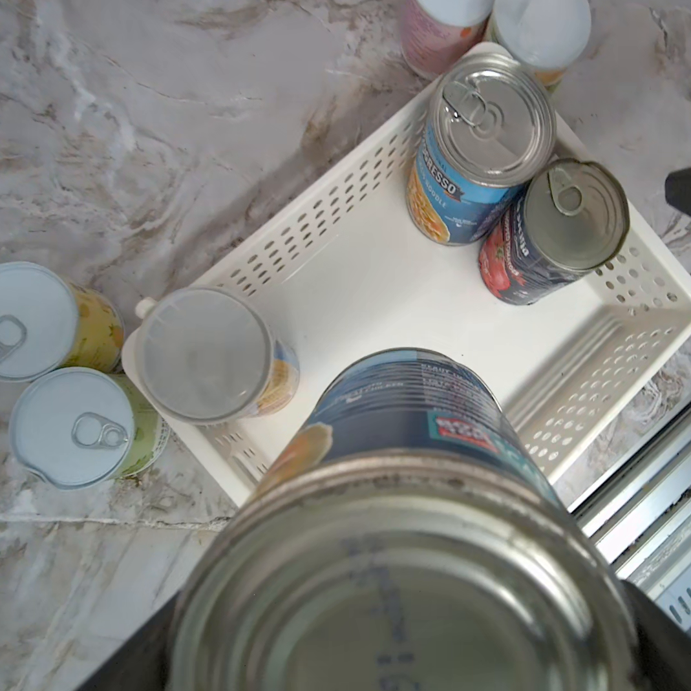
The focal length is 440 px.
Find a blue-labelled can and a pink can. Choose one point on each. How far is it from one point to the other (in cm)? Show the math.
Blue-labelled can: at (486, 145), depth ≈ 28.5 cm
Pink can: at (447, 8), depth ≈ 34.3 cm
Gap across the image ≈ 13.0 cm
Depth gap = 34.3 - 28.5 = 5.8 cm
Distance = √(gap across the image² + depth gap²) = √(13.0² + 5.8²) = 14.2 cm
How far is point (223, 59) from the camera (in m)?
0.377
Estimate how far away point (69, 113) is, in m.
0.357
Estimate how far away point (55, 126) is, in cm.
35.5
